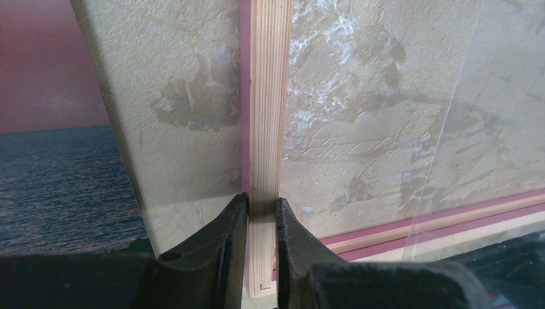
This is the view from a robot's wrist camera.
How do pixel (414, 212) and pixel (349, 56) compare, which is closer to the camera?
pixel (349, 56)
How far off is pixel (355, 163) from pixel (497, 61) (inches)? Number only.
4.1
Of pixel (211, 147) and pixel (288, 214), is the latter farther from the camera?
No.
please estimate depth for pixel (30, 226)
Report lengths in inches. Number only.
4.9
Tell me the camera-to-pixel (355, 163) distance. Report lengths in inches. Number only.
6.8
